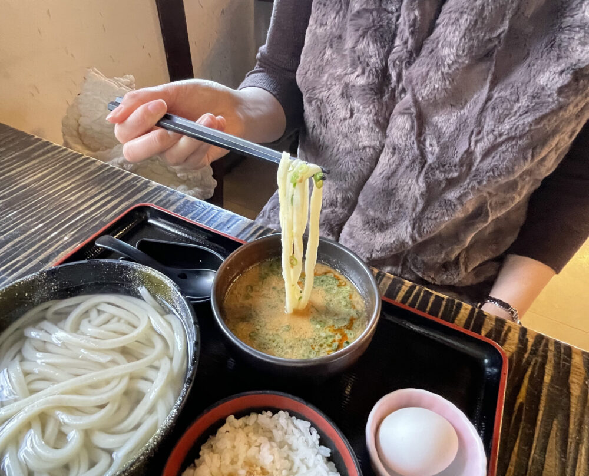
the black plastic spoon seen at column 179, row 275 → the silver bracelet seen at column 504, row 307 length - 331 mm
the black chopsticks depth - 435 mm
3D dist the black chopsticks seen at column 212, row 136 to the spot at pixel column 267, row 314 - 154 mm
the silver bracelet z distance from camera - 542 mm
